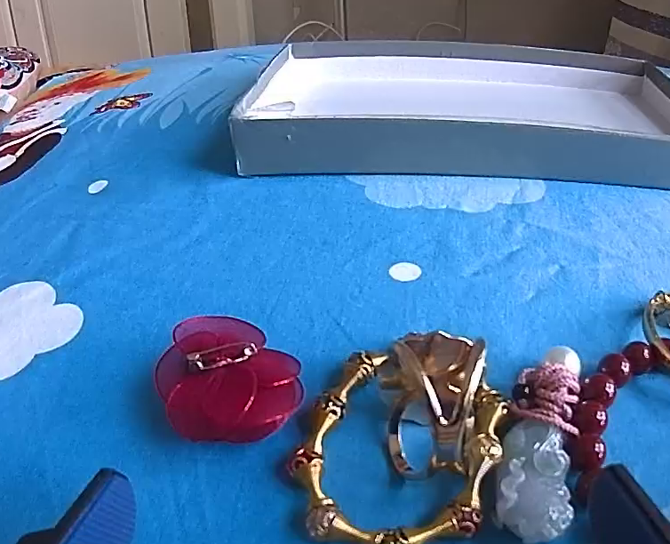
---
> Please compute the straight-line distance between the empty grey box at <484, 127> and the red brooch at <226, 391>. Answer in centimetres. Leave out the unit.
18.4
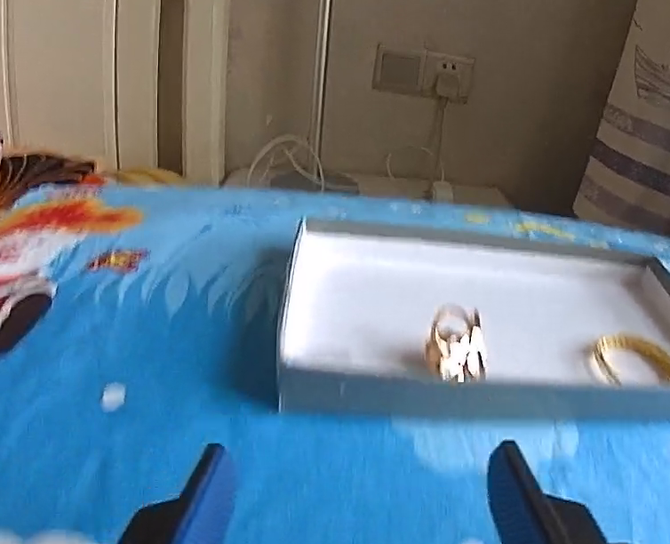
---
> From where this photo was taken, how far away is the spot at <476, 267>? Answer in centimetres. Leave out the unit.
41.3
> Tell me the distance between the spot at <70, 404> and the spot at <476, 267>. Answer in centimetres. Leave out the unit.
30.2
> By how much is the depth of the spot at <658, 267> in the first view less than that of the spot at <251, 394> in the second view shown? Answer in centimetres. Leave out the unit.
6.9
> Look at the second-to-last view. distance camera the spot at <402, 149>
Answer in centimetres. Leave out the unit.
27.1
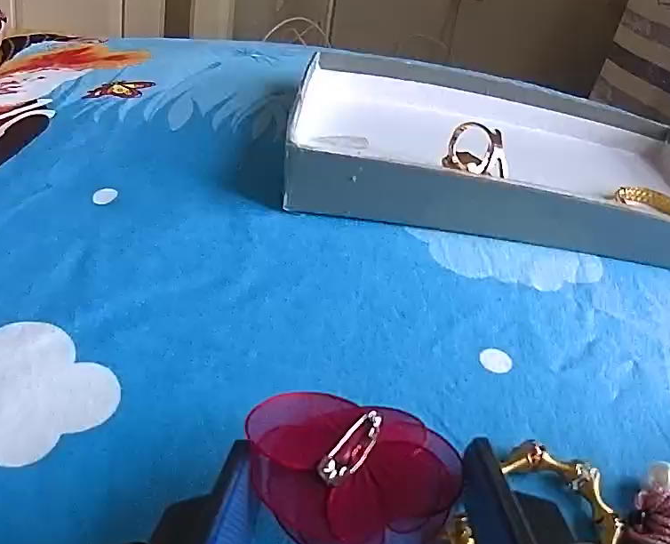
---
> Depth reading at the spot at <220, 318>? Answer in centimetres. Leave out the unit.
19.7
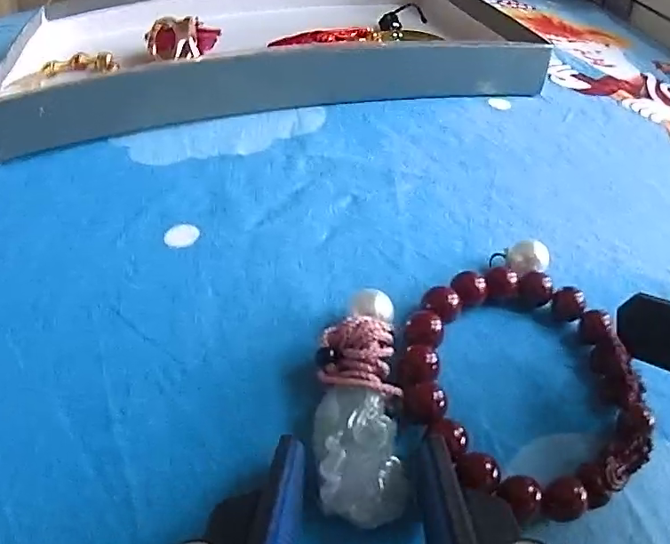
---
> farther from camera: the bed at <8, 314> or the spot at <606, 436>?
bed at <8, 314>
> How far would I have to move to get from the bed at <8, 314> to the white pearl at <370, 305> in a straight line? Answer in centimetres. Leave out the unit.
12.0
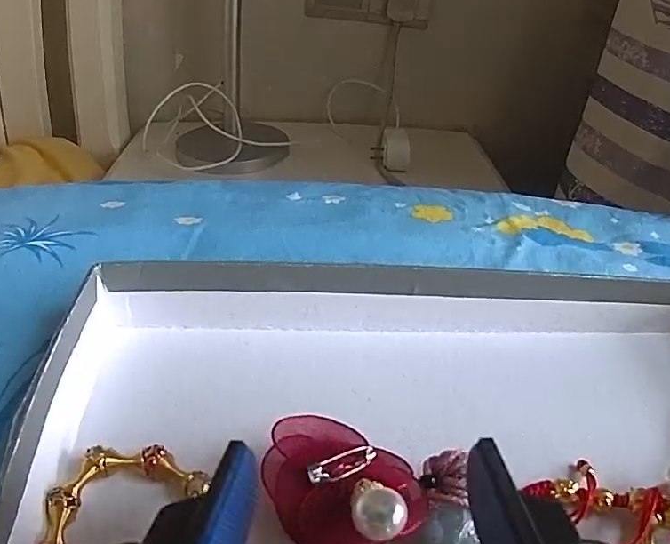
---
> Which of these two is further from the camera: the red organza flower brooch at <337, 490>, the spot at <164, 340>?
spot at <164, 340>
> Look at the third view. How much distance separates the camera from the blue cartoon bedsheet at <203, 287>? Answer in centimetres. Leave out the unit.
20.8
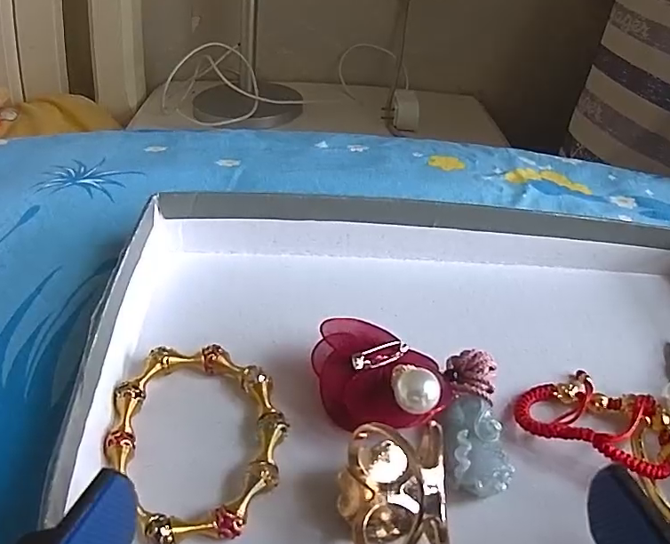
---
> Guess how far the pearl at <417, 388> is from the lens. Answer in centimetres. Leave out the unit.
16.0
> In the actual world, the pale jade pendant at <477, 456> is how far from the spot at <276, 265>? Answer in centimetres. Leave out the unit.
12.4
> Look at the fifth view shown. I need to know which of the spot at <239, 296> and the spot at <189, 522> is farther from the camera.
spot at <239, 296>
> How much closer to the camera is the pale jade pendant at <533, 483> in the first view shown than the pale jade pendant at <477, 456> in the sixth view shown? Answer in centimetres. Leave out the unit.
3.7
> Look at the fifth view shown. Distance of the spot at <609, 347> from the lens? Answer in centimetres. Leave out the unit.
22.7
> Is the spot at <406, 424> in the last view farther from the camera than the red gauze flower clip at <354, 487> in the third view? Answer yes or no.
Yes
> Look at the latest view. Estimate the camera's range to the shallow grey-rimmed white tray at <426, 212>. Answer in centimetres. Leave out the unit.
24.7
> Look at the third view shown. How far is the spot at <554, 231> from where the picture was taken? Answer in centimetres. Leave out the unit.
25.4
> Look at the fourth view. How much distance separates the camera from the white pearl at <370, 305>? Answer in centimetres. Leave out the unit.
15.5
